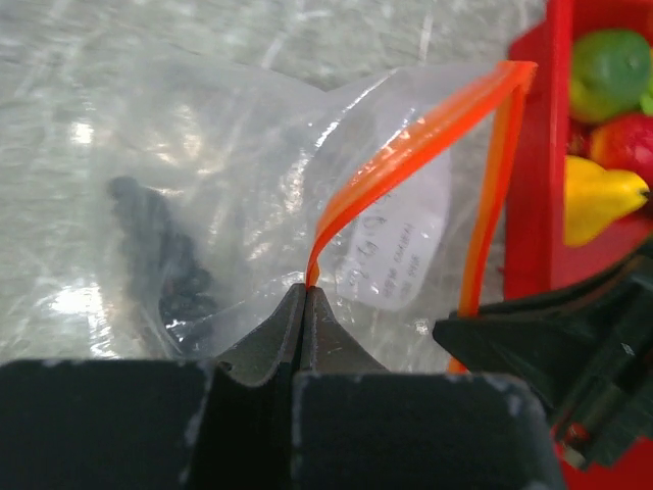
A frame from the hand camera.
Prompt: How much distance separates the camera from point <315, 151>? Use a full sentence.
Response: The camera is separated from point <315, 151> by 32.5 centimetres.

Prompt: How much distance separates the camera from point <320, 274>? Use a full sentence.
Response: The camera is separated from point <320, 274> by 33.5 centimetres.

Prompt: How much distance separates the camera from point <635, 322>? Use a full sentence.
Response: The camera is separated from point <635, 322> by 15.2 centimetres.

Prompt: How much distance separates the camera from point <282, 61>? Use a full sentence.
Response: The camera is separated from point <282, 61> by 31.3 centimetres.

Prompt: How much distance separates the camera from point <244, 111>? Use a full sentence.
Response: The camera is separated from point <244, 111> by 30.9 centimetres.

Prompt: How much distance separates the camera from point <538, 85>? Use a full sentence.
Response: The camera is separated from point <538, 85> by 30.7 centimetres.

